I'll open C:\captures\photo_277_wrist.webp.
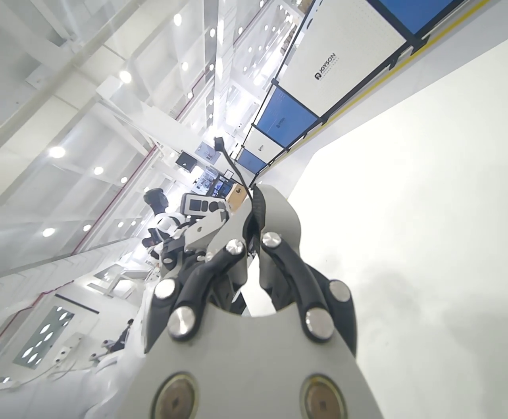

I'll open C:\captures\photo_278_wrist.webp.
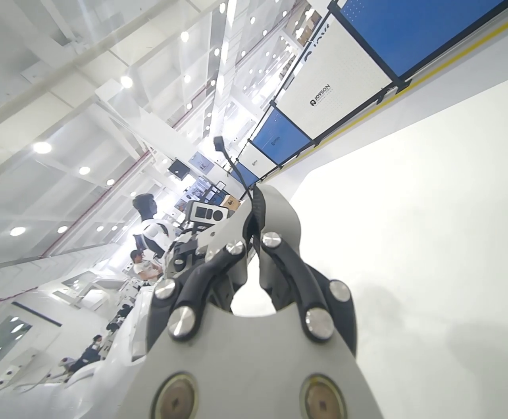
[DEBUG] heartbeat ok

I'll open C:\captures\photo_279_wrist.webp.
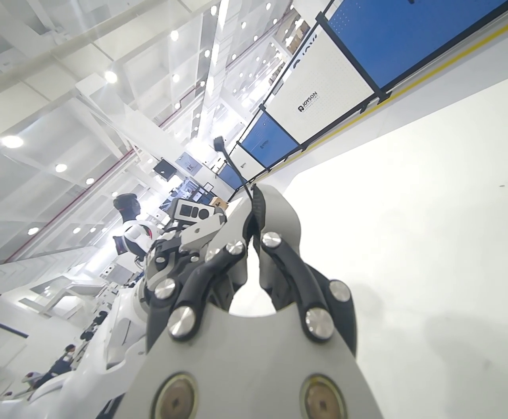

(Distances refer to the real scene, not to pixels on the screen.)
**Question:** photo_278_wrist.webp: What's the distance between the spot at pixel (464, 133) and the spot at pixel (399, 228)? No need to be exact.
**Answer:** 0.2 m

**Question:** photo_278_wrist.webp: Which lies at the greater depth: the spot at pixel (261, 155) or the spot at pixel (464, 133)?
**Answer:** The spot at pixel (261, 155)

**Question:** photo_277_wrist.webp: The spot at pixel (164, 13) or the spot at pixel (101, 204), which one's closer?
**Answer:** The spot at pixel (164, 13)

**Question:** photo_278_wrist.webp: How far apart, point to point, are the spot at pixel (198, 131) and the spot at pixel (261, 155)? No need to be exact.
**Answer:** 3.0 m

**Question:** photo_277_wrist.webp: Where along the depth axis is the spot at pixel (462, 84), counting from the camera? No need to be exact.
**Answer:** 0.3 m

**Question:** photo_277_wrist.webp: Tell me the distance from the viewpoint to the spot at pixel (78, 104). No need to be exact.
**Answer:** 2.9 m

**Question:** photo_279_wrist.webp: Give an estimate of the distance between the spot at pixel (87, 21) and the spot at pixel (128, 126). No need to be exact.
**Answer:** 1.6 m

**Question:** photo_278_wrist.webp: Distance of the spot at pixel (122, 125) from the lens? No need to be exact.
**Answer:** 3.8 m

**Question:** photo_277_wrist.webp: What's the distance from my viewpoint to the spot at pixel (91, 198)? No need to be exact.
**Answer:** 4.5 m

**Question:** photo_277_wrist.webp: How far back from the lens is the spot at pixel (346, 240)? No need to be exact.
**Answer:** 0.3 m

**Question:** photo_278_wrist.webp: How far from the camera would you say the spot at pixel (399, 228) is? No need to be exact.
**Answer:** 0.3 m

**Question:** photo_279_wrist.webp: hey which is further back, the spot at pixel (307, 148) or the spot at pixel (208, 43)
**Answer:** The spot at pixel (208, 43)

